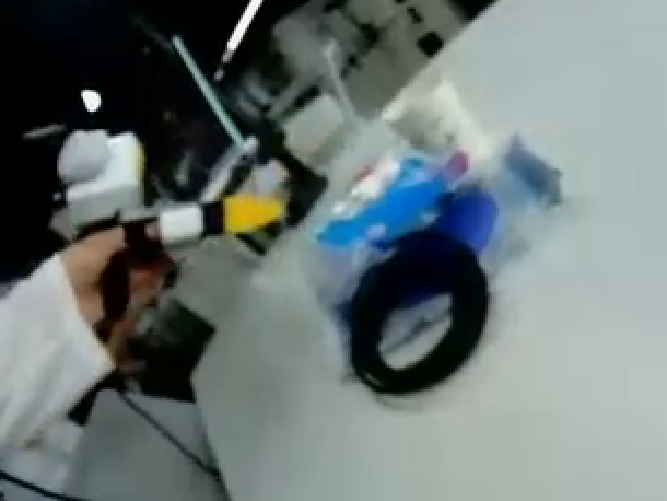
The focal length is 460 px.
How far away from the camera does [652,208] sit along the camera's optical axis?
0.21 meters

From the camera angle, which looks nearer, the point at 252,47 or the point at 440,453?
the point at 440,453

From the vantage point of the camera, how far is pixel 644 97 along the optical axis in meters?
0.28

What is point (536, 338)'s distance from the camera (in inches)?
8.52

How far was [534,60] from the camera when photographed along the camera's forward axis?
498 millimetres

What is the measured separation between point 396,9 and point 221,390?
4.31 meters

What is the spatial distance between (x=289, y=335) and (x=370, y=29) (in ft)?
14.52

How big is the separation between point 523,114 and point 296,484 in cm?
37.7

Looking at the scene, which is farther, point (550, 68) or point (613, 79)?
point (550, 68)

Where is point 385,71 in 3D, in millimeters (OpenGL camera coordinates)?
(407, 1820, -4488)

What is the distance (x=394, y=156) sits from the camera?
0.46 metres

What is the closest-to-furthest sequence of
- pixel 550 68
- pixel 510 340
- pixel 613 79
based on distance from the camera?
pixel 510 340, pixel 613 79, pixel 550 68

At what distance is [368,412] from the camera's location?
0.959 feet

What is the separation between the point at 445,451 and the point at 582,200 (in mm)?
174

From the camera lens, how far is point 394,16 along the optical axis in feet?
13.43

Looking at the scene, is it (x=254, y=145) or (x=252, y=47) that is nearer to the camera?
(x=254, y=145)

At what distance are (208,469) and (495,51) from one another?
2.223 ft

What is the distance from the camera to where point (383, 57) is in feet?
14.50

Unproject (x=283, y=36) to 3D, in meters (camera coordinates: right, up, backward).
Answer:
(-0.673, 2.189, -4.458)

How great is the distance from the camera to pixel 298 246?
0.69 metres

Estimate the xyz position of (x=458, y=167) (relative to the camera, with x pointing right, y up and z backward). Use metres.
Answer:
(0.092, 0.065, -0.344)

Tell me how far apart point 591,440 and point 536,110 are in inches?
13.00

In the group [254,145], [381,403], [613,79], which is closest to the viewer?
[381,403]
